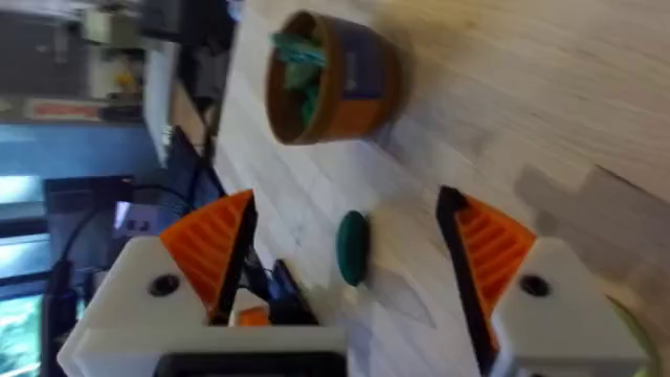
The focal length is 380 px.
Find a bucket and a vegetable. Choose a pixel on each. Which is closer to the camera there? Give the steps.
Bucket: pixel (356, 85), depth ~ 35.9 cm
Vegetable: pixel (352, 248), depth ~ 43.9 cm
Compare the depths: 35.9 < 43.9
Closer to the camera: bucket
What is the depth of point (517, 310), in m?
0.151
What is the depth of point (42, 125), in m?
2.786
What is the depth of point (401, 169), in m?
0.402
